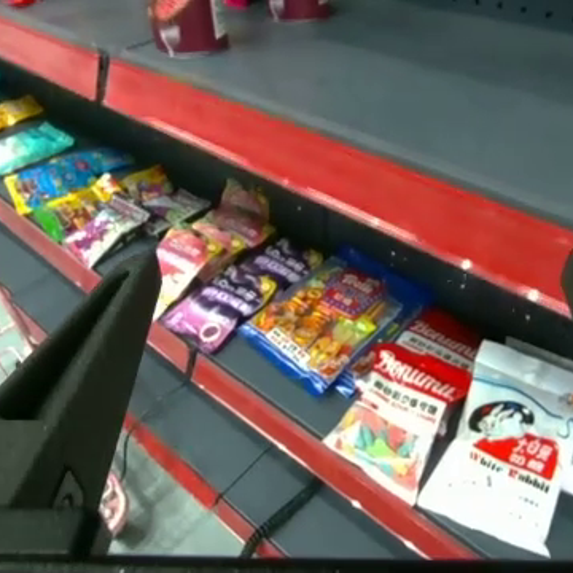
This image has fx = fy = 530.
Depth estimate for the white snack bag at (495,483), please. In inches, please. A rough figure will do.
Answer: About 23 inches
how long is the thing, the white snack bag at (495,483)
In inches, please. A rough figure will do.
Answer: About 8 inches
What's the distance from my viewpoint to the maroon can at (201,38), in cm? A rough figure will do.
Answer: About 45 centimetres
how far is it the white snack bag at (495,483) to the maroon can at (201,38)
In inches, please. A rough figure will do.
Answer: About 21 inches
